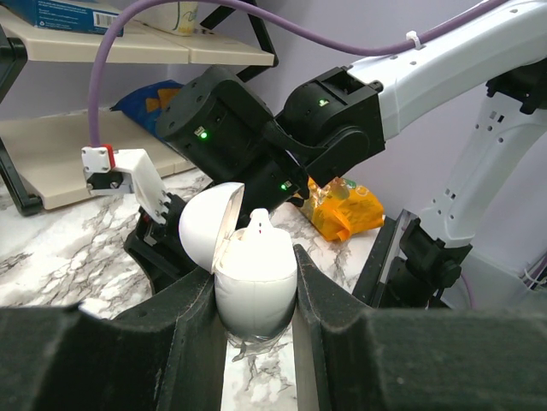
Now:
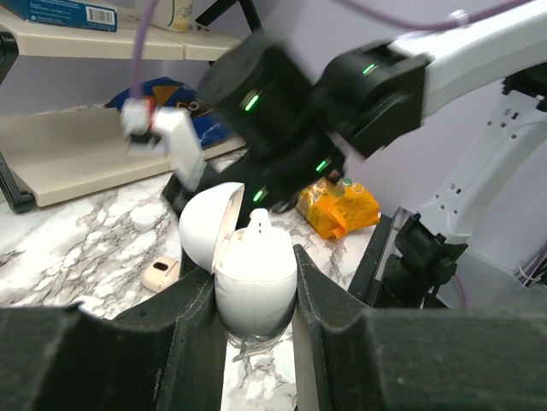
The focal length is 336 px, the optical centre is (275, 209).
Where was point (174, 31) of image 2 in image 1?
[179, 35]
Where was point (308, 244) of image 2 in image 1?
[312, 246]
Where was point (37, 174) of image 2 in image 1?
[43, 177]
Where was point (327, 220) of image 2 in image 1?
[332, 223]
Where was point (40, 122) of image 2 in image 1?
[47, 125]
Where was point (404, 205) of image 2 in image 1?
[408, 207]
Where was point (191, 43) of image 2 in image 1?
[196, 47]
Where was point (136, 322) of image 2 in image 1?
on the gripper
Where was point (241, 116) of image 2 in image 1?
moved
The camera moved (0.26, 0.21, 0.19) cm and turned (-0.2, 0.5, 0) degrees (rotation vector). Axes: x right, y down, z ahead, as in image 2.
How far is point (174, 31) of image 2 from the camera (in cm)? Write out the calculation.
Same point in image 1: (179, 35)
Lens distortion: small
Corrected for the turn = (179, 35) rotated by (0.2, -0.5, 0) degrees = (176, 33)
Parallax in x = 176 - 174 = 2 px, too small to triangulate
Estimated depth ≈ 62.6 cm
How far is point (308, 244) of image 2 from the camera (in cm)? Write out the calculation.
Same point in image 1: (312, 246)
Lens distortion: small
Corrected for the turn = (312, 246) rotated by (0.2, -0.5, 0) degrees = (309, 245)
Parallax in x = 309 - 308 = 1 px, too small to triangulate
Estimated depth ≈ 60.2 cm
